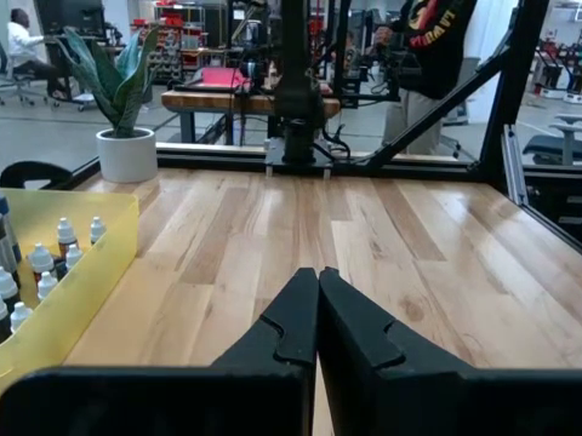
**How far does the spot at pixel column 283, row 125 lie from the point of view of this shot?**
739 millimetres

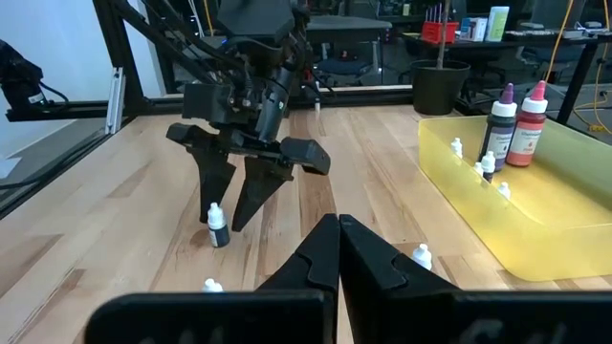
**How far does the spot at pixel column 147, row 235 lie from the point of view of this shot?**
344 millimetres

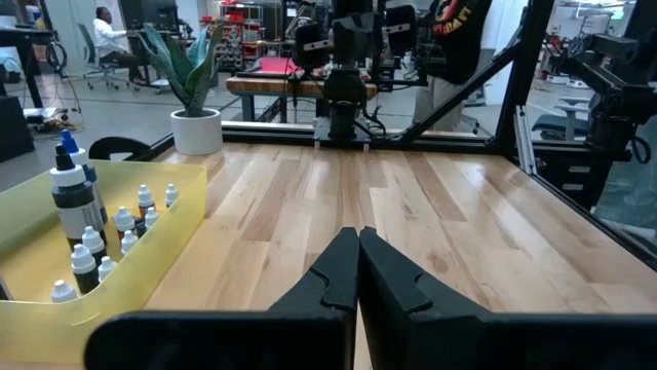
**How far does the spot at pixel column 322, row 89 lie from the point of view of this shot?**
711 millimetres

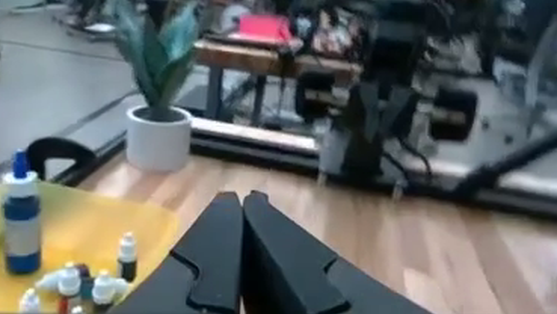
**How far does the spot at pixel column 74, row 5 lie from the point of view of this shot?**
4702 millimetres

